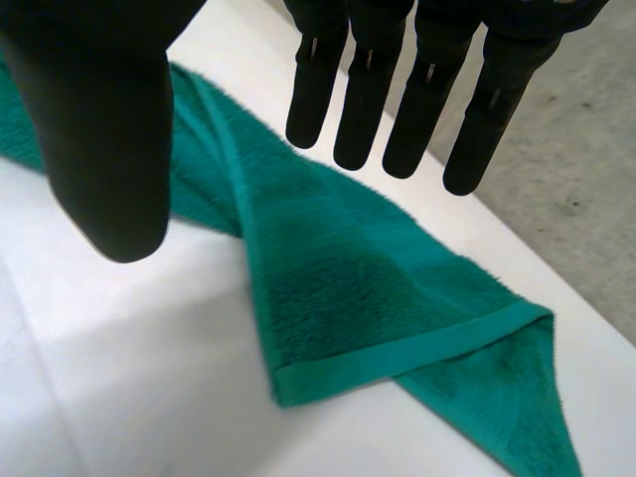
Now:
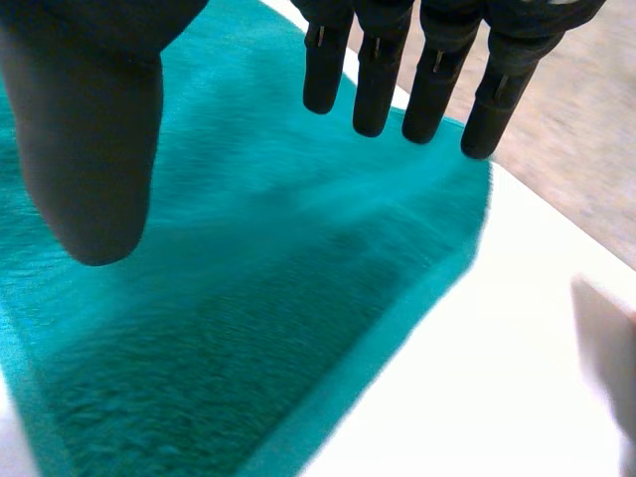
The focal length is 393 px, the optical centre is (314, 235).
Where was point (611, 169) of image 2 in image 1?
out of view
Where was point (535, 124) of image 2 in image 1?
[611, 246]
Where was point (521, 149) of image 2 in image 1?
[593, 269]
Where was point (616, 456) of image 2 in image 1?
out of view
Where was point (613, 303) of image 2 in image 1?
out of view
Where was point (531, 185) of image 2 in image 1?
[601, 309]
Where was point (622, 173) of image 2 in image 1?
out of view
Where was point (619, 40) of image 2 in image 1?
out of view
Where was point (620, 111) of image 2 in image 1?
out of view
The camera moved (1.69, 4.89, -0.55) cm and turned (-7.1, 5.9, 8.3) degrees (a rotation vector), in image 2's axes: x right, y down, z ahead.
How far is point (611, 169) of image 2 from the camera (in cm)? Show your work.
In image 1: out of view, so can't triangulate
Estimated depth ≈ 47.7 cm
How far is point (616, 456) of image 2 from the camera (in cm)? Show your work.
In image 1: out of view, so can't triangulate
Estimated depth ≈ 20.4 cm
